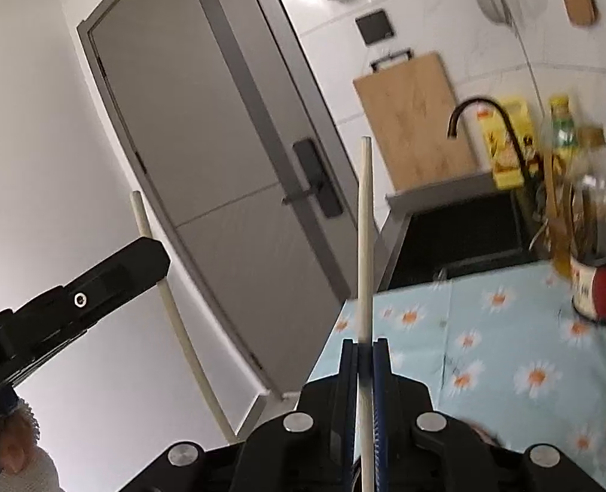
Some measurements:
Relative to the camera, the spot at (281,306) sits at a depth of 1.56 m.
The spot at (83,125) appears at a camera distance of 1.35 m.
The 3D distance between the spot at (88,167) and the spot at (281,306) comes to 1.05 m.
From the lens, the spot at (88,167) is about 1.36 m away.
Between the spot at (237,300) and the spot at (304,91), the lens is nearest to the spot at (304,91).
